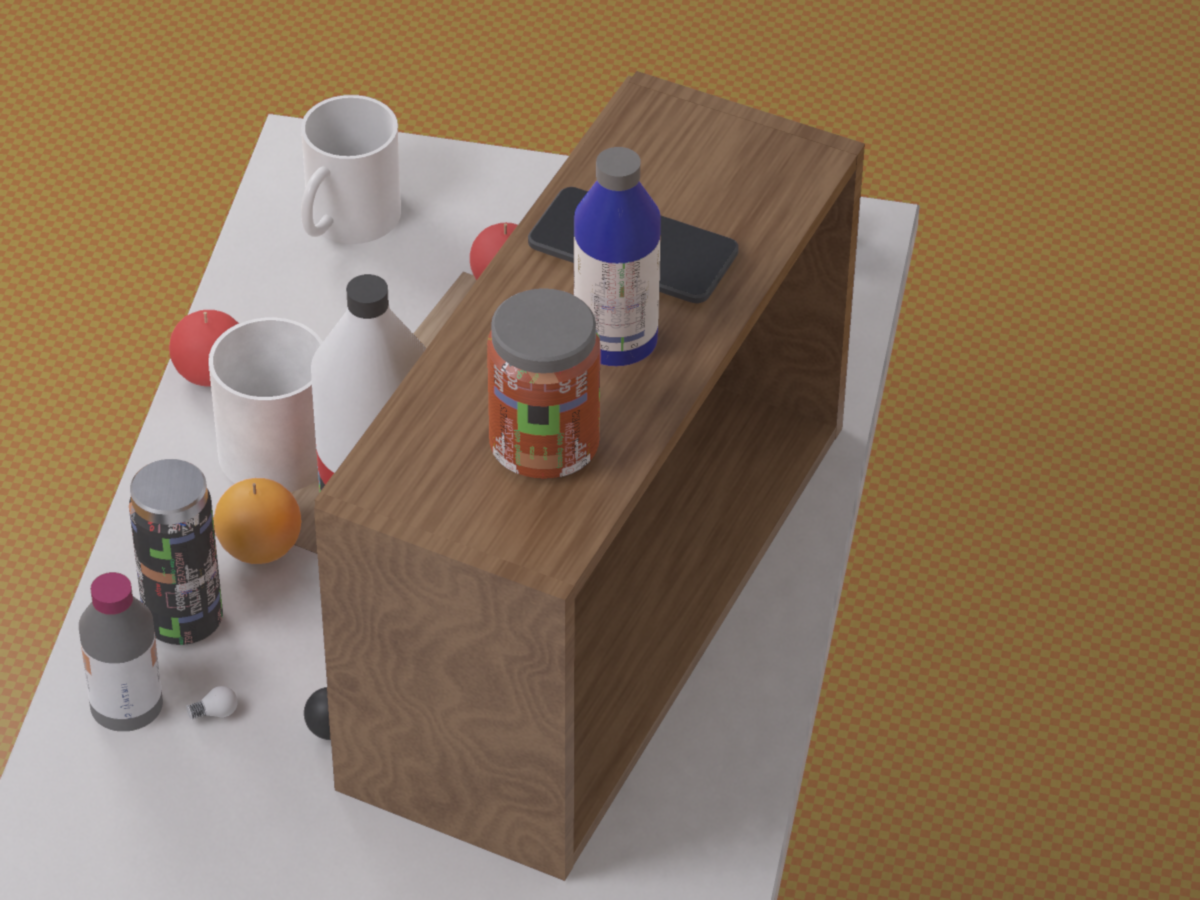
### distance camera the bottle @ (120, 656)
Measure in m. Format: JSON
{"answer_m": 2.67}

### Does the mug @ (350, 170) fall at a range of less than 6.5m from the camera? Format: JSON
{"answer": true}

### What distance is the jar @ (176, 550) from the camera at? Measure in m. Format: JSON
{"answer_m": 2.71}

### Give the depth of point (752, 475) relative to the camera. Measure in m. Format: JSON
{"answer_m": 2.90}

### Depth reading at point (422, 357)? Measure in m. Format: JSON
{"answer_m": 2.58}

